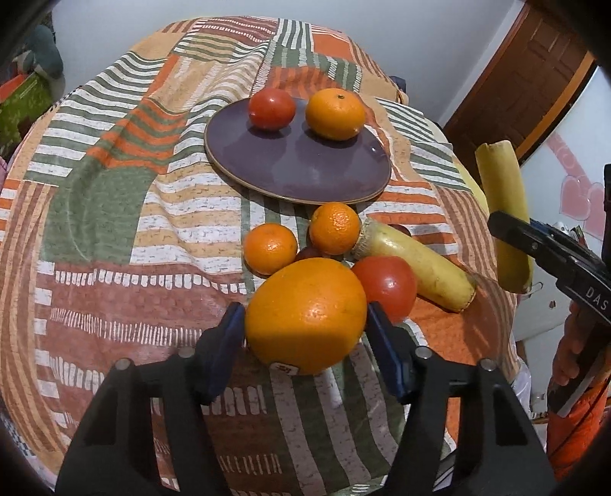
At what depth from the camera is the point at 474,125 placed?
142.5cm

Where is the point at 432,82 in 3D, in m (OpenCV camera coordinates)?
(1.014, -1.320, 1.348)

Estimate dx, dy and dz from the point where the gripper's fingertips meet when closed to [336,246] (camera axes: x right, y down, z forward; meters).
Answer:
(0.020, -0.034, 0.023)

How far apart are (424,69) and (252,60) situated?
1.70 metres

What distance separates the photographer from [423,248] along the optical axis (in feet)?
0.51

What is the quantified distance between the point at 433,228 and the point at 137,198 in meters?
0.27

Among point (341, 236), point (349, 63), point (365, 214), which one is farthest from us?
point (349, 63)

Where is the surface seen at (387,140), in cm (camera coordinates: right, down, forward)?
(10.3, -13.5, 26.8)

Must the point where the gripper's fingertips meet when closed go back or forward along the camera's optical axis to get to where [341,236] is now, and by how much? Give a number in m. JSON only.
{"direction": "forward", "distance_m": 0.021}

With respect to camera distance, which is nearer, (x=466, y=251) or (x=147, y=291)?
(x=147, y=291)

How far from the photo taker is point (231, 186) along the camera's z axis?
0.17m

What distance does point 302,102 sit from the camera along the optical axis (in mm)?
260

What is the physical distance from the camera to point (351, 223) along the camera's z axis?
154 mm

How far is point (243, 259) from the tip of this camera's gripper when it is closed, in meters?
0.05

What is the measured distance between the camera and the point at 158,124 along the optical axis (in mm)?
203

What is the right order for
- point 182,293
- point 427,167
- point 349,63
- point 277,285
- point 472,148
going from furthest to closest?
1. point 472,148
2. point 349,63
3. point 427,167
4. point 182,293
5. point 277,285

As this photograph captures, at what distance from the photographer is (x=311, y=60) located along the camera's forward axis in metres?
0.37

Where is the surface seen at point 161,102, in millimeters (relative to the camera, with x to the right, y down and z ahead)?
(-179, -177, 207)

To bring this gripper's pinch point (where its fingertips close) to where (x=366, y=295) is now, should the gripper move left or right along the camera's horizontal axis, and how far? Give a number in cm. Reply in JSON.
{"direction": "right", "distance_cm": 3.3}

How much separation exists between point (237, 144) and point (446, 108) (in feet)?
7.64

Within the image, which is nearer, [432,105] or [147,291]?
[147,291]

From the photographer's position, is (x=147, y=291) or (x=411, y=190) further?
(x=411, y=190)

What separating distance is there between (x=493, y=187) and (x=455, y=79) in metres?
2.15

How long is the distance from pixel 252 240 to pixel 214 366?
0.271 ft

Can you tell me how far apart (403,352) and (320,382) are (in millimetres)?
58

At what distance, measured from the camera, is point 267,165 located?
0.20m

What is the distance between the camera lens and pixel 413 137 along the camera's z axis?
31.4 cm
